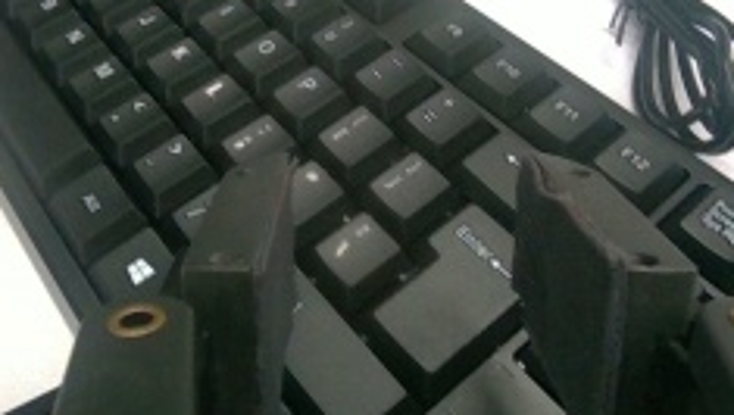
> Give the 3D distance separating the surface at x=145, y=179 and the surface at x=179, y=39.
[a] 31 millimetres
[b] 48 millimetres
b
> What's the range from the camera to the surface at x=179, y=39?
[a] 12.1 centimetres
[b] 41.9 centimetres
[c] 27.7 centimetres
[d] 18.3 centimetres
d
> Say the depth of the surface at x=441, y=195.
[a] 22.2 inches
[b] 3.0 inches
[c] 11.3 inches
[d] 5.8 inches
d
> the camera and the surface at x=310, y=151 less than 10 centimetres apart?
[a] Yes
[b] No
b
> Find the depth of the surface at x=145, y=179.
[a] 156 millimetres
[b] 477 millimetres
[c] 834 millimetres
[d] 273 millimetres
a
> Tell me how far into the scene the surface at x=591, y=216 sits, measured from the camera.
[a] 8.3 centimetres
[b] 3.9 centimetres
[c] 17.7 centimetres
a
